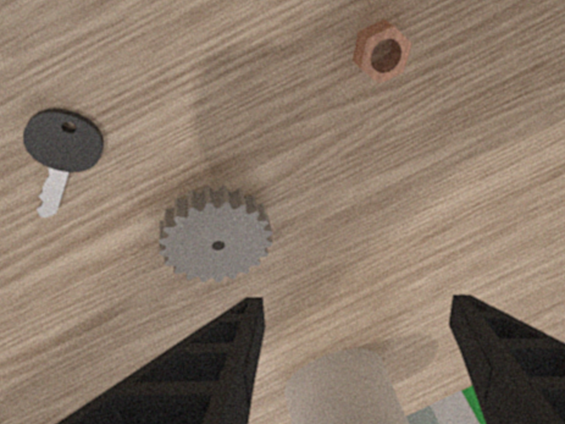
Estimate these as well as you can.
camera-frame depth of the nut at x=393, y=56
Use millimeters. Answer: ~126 millimeters
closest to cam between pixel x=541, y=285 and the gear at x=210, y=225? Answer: the gear at x=210, y=225
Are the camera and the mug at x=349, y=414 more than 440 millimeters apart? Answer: no
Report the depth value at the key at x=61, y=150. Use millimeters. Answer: ~128 millimeters
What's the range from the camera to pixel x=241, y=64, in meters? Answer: ~0.123 meters
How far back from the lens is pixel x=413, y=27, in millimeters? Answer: ~125 millimeters
